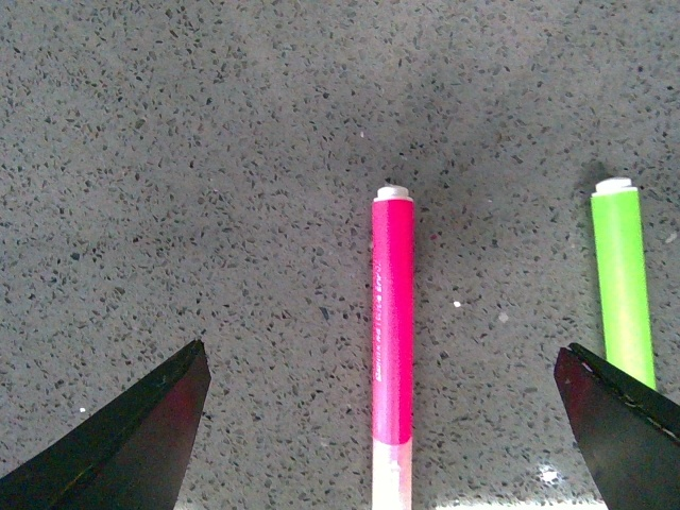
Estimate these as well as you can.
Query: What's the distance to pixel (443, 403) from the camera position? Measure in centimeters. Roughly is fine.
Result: It's about 17 centimeters away.
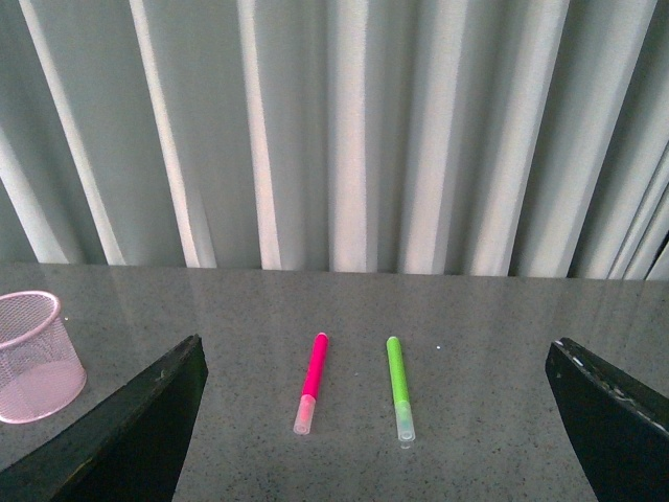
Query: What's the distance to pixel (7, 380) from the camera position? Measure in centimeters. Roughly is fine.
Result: It's about 37 centimeters away.
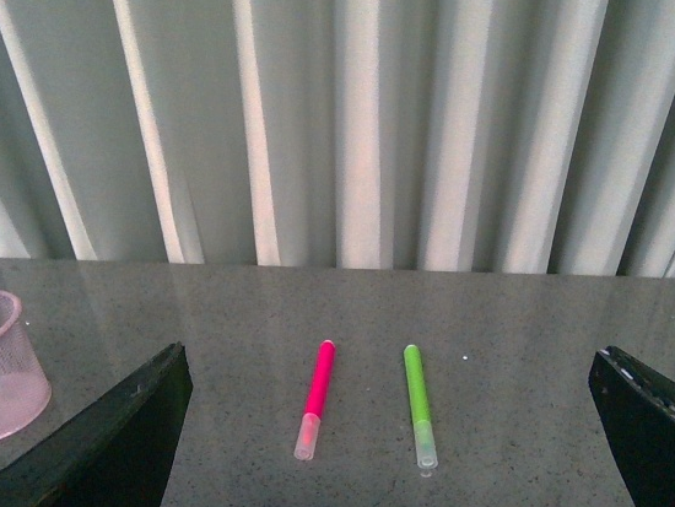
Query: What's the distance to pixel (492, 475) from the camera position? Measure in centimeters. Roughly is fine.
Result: It's about 38 centimeters away.
